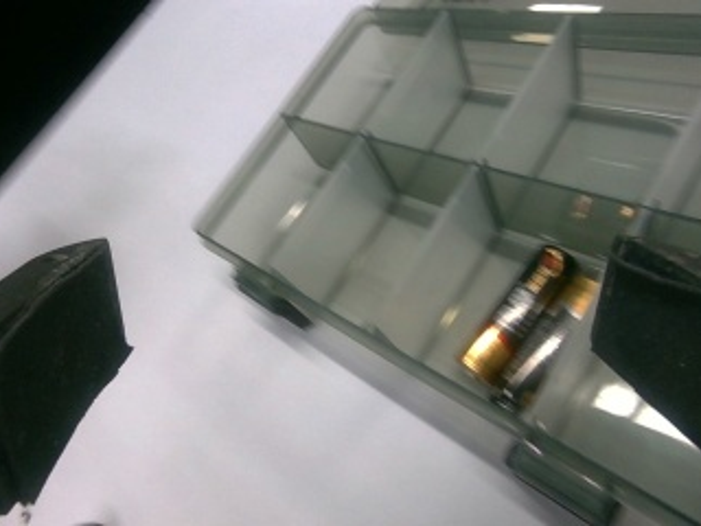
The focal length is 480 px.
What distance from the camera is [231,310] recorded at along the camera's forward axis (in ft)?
0.73

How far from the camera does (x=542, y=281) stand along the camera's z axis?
6.31 inches

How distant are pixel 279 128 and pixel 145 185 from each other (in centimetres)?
14.1

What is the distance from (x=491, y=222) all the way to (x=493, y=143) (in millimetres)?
32

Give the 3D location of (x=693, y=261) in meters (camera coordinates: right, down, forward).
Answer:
(0.051, 0.000, 0.074)

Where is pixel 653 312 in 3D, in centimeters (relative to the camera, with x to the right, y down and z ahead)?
(4.6, 0.8, 7.5)

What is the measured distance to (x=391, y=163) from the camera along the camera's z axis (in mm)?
186

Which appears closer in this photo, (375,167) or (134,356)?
(375,167)

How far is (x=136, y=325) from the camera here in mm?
244

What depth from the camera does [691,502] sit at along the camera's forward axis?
0.411 feet

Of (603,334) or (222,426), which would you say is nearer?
(603,334)

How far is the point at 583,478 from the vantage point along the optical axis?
0.11 meters

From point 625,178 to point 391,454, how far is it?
12.7cm

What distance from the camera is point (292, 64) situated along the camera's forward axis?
29.8 centimetres

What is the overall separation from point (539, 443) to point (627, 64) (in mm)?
137

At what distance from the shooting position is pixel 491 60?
20.4 centimetres

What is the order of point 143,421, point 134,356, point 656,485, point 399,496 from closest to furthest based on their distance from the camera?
point 656,485 → point 399,496 → point 143,421 → point 134,356

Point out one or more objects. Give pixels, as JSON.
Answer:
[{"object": "box", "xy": [428, 220]}]
